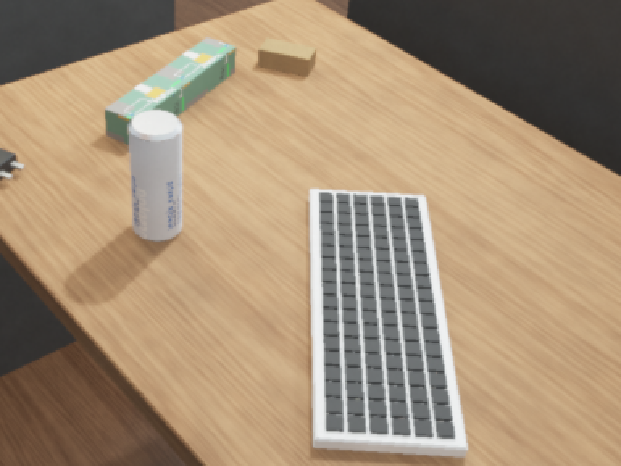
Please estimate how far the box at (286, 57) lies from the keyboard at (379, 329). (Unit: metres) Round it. 0.51 m
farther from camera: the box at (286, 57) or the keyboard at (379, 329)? the box
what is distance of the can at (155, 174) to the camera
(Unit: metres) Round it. 0.93 m
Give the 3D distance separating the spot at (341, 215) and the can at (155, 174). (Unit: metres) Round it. 0.21 m
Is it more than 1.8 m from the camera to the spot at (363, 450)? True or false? false
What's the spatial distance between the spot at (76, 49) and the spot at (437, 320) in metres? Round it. 1.04 m
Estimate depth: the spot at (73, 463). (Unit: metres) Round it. 1.85 m
